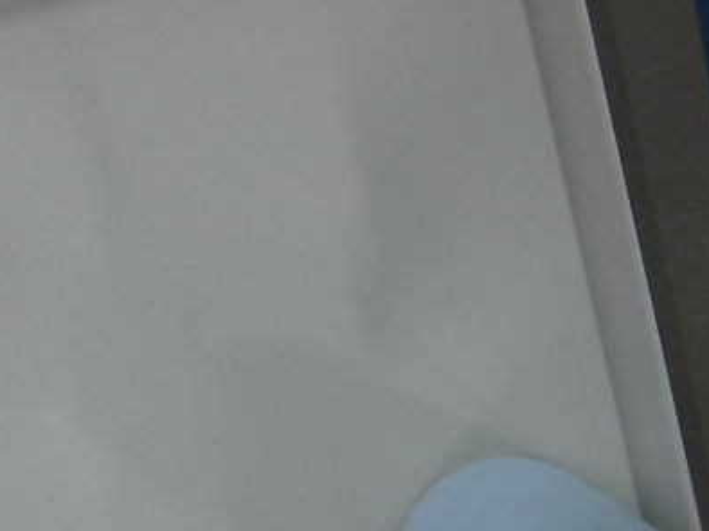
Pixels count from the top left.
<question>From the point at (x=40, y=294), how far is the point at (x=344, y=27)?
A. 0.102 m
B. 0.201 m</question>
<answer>A</answer>
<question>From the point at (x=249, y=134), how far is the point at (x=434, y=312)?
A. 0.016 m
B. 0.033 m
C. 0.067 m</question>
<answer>C</answer>
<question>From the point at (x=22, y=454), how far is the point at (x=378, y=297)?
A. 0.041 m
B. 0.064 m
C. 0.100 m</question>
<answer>C</answer>
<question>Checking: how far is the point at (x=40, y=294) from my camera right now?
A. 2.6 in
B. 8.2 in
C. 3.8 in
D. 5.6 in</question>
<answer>B</answer>
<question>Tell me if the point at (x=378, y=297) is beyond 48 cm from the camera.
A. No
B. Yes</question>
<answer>A</answer>
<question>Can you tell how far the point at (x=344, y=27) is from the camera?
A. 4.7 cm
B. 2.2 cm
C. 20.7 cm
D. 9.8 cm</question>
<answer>C</answer>
